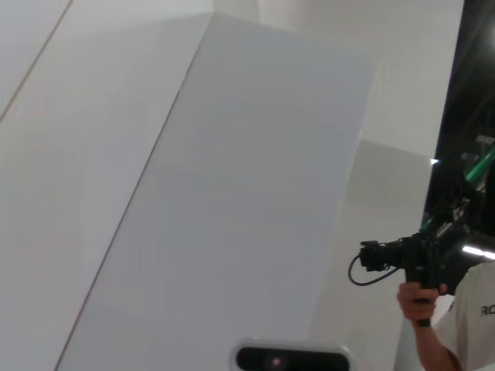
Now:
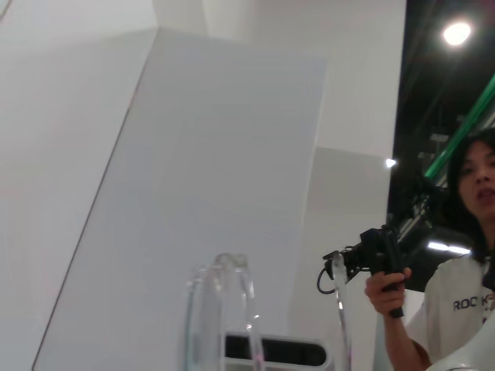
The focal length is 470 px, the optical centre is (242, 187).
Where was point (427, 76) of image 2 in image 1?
[478, 76]
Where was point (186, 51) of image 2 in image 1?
[238, 38]
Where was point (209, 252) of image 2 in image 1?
[246, 236]
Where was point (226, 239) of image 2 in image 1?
[262, 225]
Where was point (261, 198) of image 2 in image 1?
[300, 188]
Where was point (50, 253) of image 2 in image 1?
[98, 223]
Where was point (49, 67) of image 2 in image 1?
[111, 48]
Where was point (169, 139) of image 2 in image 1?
[215, 124]
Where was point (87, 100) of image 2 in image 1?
[142, 81]
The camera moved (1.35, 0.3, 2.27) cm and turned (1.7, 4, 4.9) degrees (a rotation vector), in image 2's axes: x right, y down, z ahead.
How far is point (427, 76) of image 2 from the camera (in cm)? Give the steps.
Match in image 1: (478, 76)
Lens distortion: small
Corrected for the turn = (478, 76) rotated by (-1.7, -4, -4.9) degrees = (428, 76)
Parallax in x = 428 − 427 = 1 px, too small to triangulate
Depth ≈ 425.9 cm
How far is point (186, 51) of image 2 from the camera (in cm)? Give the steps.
Match in image 1: (238, 38)
Lens distortion: small
Corrected for the turn = (238, 38) rotated by (-1.7, -4, -4.9) degrees = (193, 55)
Parallax in x = 193 − 186 = 7 px, too small to triangulate
Depth ≈ 104.3 cm
